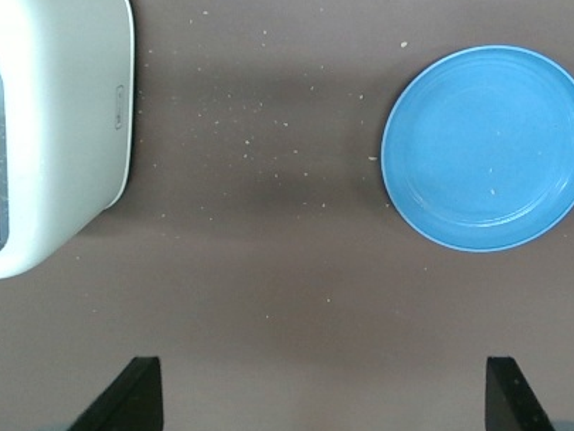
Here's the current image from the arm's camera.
> Would a gripper starting at the right edge of the image have more or less risk of hitting the toaster than one at the left edge?
A) more
B) less
B
> If the toaster were pushed a little toward the left edge of the frame, would it get farther from the centre?
A) no
B) yes
B
